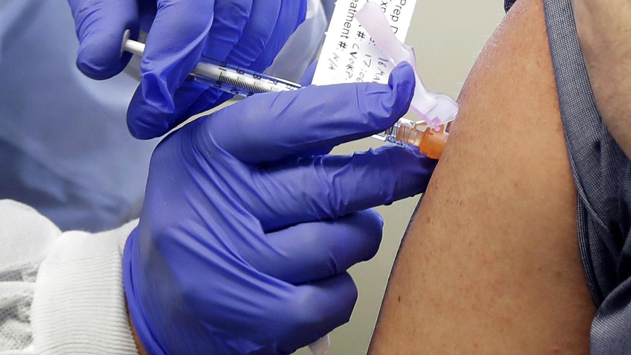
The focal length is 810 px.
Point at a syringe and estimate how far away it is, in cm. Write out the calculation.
Position in the image: (273, 85)
Endpoints: (123, 44), (444, 146)
Span in the image = sqrt((444 - 123)**2 + (146 - 44)**2) = 337 px
Actual span ~ 13.0 cm
Depth = focal length * actual span / span in the image = 810 * 13.0 / 337 = 31.2 cm
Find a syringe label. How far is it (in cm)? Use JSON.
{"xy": [354, 38], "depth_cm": 28.9}
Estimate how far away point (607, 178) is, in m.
0.230
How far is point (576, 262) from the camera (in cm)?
24.4
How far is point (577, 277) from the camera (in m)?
0.246
